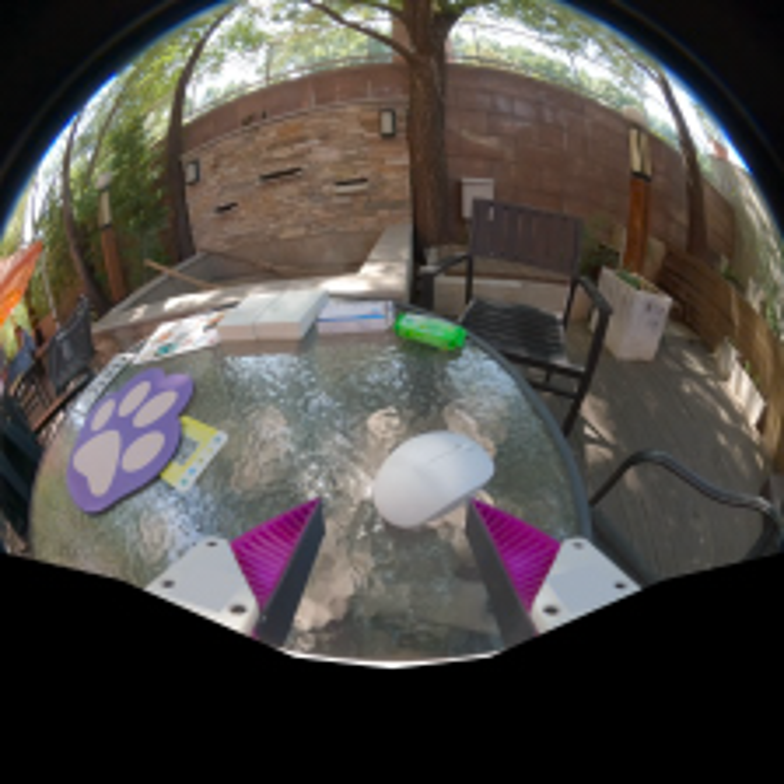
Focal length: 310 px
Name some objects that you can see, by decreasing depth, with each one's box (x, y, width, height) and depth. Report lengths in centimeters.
- white box: [462, 178, 32, 42], 240.9 cm
- white box: [598, 266, 74, 94], 143.3 cm
- black metal chair: [420, 200, 192, 234], 101.0 cm
- white box: [217, 287, 112, 56], 42.7 cm
- blue and white book: [318, 298, 78, 34], 41.5 cm
- green bottle: [396, 312, 70, 38], 37.9 cm
- yellow card: [161, 416, 67, 74], 26.8 cm
- white computer mouse: [371, 430, 123, 98], 19.8 cm

